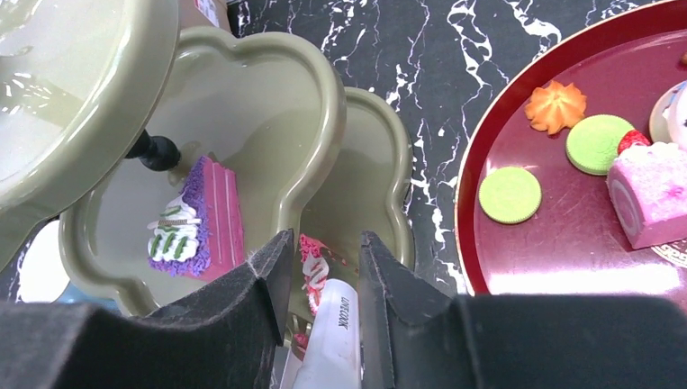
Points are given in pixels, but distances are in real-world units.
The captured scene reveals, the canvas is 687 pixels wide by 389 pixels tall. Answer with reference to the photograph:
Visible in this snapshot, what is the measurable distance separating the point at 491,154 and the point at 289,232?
0.226 metres

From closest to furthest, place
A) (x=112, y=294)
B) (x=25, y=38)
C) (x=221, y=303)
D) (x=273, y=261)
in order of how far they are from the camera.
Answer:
(x=221, y=303), (x=273, y=261), (x=25, y=38), (x=112, y=294)

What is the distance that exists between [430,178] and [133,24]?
10.14 inches

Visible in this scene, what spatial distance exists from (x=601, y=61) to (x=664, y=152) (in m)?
0.115

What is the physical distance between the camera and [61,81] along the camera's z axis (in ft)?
0.525

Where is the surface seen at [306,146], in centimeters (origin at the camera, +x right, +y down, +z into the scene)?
(-2.2, -2.9, 23.5)

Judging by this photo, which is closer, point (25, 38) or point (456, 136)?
point (25, 38)

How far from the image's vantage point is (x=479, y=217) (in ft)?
0.995

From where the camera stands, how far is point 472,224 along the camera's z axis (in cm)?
30.2

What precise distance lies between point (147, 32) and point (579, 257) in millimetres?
285

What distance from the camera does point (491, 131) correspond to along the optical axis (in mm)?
312

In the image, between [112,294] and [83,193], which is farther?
[112,294]

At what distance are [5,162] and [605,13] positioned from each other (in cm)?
40.6

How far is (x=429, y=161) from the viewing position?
0.342m

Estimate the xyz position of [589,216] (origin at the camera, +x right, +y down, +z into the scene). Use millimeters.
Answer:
(174, 16, 273)

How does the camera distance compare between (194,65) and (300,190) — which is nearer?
(300,190)

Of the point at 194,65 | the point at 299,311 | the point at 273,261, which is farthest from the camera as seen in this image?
the point at 299,311

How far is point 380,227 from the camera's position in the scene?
336mm

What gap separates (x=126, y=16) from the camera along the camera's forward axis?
130mm

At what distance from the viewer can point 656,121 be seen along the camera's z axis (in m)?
0.251

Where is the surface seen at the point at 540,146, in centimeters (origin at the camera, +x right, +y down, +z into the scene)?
(15.3, -3.7, 30.1)

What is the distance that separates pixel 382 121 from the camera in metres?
0.364

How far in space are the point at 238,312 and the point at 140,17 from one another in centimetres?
11.0
